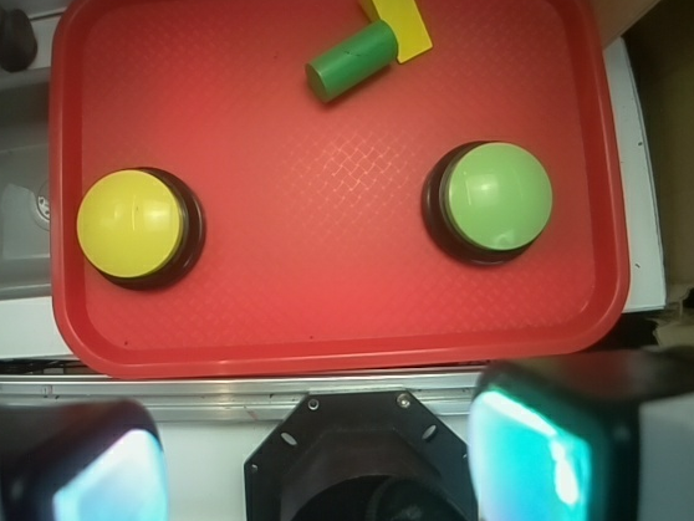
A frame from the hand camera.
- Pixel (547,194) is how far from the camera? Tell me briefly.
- I'd estimate 28.8 cm.
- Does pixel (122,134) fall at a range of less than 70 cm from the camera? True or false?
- True.
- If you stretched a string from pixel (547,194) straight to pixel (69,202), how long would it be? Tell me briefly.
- They're about 34.6 cm apart.
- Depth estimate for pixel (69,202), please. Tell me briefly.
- Roughly 28.9 cm from the viewpoint.
